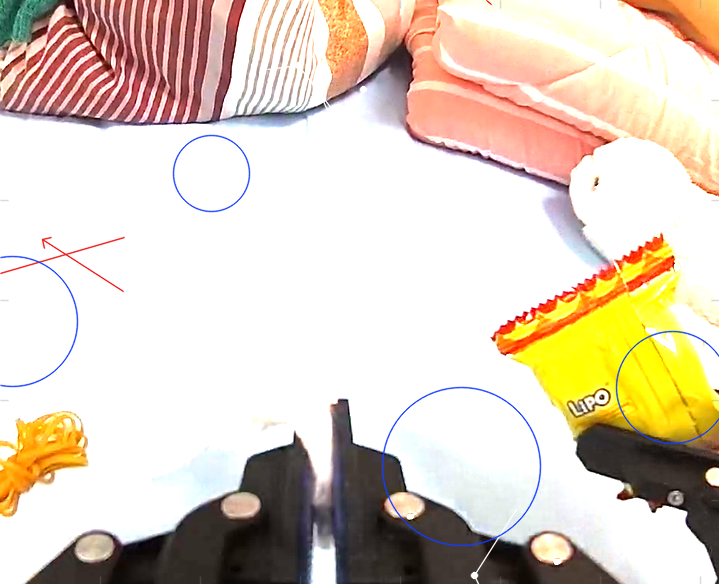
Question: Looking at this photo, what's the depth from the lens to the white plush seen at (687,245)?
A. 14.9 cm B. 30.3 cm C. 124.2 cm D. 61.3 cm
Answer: B

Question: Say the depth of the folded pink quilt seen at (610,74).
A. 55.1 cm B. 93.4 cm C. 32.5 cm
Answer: C

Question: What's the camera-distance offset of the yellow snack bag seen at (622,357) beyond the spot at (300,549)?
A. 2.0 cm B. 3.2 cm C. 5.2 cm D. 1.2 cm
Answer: C

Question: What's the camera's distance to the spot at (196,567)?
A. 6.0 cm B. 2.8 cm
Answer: A

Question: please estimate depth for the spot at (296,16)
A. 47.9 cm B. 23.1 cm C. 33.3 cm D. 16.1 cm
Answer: C

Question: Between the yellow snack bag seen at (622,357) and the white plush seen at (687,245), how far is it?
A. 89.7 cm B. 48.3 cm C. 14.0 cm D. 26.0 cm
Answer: D

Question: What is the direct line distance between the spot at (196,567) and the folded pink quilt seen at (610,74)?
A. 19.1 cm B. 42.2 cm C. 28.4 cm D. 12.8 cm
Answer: B

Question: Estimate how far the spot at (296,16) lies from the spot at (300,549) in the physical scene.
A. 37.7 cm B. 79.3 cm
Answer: A

